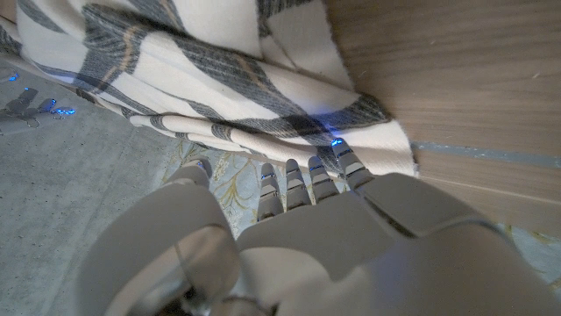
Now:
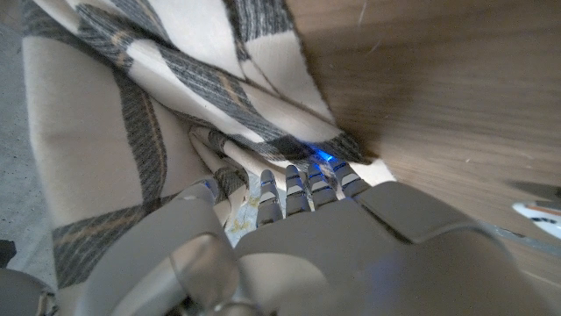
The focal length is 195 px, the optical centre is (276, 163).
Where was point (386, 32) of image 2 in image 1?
out of view
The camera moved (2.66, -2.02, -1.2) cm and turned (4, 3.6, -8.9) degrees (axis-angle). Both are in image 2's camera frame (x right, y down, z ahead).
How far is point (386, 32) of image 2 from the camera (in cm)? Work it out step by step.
In image 1: out of view, so can't triangulate
Estimated depth ≈ 7.1 cm
